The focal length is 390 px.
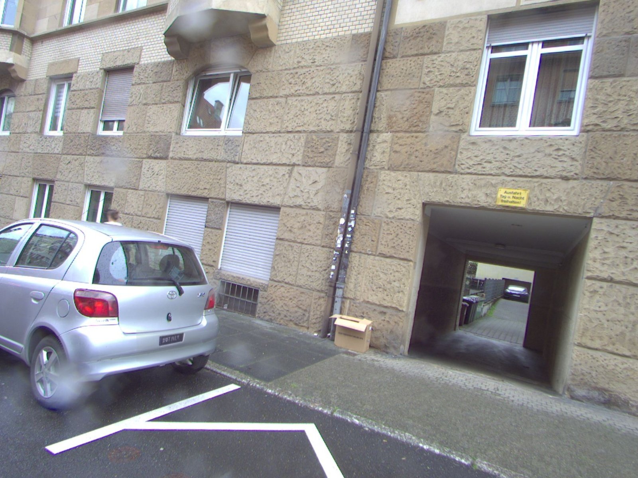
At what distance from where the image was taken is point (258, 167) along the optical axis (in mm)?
7861

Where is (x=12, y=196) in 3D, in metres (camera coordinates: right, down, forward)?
(-10.16, -1.36, 12.65)

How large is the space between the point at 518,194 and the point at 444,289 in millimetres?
6501

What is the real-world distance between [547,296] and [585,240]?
27.4 feet

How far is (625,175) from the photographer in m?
5.15

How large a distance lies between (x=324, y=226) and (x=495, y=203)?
275 cm

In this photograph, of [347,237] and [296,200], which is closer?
[347,237]

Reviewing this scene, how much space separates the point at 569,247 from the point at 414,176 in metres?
4.82

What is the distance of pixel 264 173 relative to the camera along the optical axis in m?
7.81

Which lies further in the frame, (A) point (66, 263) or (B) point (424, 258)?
(B) point (424, 258)

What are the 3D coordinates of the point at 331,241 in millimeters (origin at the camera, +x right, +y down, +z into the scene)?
(225, 37, 6949)

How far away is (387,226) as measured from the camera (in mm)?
6522

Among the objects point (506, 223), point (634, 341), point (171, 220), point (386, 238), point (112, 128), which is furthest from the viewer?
point (112, 128)

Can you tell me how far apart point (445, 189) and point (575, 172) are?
5.43 ft

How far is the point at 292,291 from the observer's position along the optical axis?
7225 mm

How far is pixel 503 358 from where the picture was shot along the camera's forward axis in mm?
9979

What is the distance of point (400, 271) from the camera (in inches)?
249

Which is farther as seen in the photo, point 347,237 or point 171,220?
point 171,220

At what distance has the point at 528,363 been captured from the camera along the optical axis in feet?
32.9

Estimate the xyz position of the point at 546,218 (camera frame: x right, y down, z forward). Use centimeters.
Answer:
(336, -29, 599)

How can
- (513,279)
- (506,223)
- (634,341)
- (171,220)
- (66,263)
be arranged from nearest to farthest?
1. (66,263)
2. (634,341)
3. (506,223)
4. (171,220)
5. (513,279)

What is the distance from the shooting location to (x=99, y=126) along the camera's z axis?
10927 mm

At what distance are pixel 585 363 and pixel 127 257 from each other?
18.7ft
